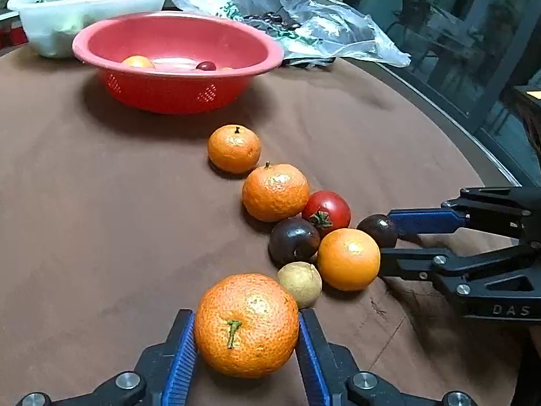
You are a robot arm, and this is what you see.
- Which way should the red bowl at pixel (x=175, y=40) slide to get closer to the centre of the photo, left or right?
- right
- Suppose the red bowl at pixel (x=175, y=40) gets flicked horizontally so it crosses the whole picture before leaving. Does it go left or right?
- right
